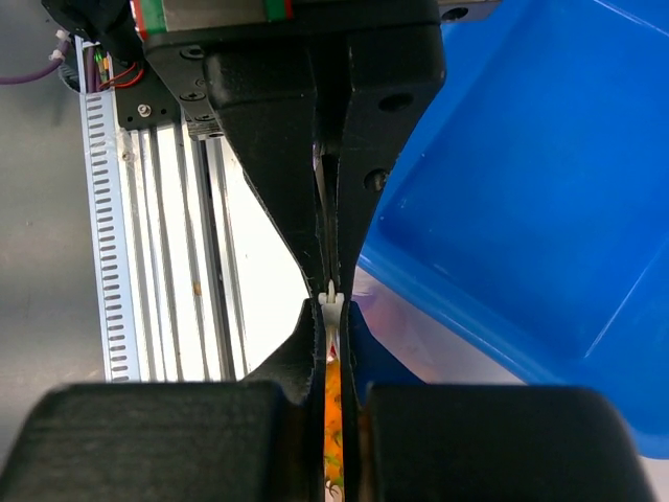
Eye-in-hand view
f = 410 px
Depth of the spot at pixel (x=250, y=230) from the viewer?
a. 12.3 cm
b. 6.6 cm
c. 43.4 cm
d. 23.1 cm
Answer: c.
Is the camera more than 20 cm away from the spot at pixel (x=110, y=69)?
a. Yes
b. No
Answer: a.
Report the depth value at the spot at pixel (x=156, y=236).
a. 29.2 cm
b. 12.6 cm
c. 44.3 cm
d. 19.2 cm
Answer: c.
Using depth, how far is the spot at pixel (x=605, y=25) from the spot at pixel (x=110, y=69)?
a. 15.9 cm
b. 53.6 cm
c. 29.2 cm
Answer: b.
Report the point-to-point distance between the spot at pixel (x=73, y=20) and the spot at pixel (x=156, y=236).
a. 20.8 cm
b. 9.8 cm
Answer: a.
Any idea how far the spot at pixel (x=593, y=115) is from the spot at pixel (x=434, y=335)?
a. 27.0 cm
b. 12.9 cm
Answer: a.
